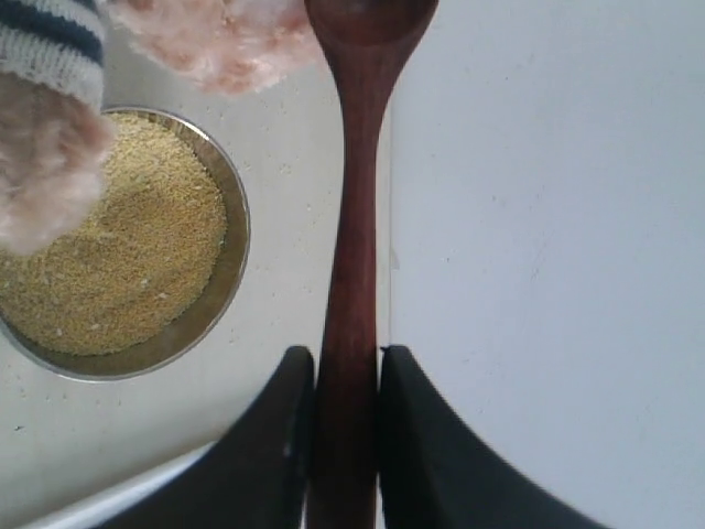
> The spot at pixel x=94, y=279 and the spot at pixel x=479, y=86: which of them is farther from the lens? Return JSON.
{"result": "spot at pixel x=479, y=86"}
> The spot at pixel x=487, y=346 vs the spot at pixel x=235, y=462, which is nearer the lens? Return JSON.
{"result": "spot at pixel x=235, y=462"}
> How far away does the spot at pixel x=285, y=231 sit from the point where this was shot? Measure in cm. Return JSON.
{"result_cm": 43.7}
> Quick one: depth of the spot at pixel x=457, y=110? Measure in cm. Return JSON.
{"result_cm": 47.1}
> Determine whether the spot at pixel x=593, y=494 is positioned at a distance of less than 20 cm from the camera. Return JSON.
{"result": false}
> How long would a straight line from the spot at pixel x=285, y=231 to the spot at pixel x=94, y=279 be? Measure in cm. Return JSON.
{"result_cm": 17.5}
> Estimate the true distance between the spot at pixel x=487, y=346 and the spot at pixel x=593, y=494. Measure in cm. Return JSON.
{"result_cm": 14.3}
